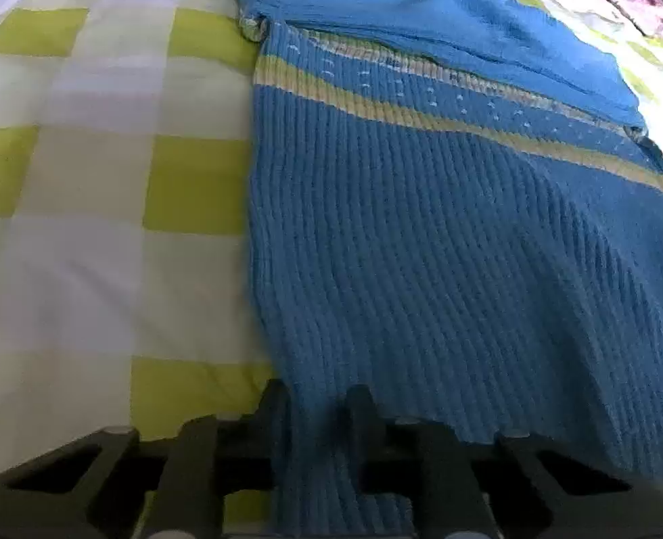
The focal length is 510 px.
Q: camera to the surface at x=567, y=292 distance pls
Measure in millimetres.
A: About 216mm.
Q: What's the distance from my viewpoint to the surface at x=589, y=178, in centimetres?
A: About 28.3cm.
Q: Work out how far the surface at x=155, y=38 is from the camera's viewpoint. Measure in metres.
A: About 0.249m.
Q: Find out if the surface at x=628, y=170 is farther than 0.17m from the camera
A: Yes.
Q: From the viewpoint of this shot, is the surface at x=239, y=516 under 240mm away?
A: Yes.
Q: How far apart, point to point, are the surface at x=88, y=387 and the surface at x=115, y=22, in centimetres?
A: About 21.7cm.
